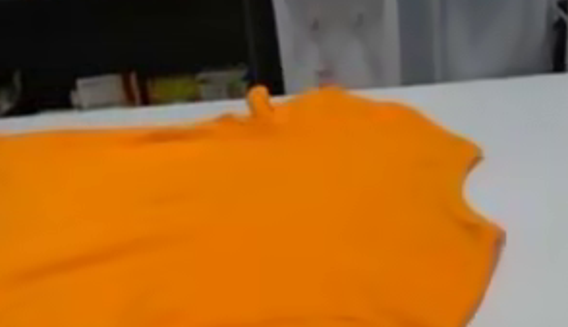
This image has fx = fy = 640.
For pixel (286, 0) and pixel (373, 209), whose distance to the camera is larger? pixel (286, 0)
what depth is the T-shirt at (149, 258) at
In millimeters, please. 456mm
Guess how far pixel (364, 200) is from the lens. In millimeters, please. 495mm
Pixel (22, 320) is how far from the camera in millimeters? 400mm
